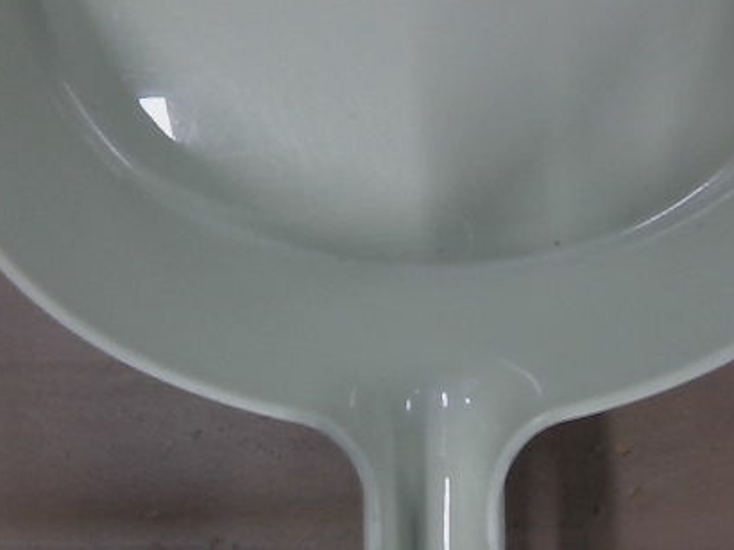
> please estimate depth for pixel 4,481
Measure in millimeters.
~258 millimeters.
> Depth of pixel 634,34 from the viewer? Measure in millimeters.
~204 millimeters.
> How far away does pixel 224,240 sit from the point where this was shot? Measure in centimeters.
~22.3 centimeters.
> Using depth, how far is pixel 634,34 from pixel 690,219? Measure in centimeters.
~5.0 centimeters.
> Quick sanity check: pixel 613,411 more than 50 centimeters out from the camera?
Nope.
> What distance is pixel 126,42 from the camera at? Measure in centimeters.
~21.3 centimeters.
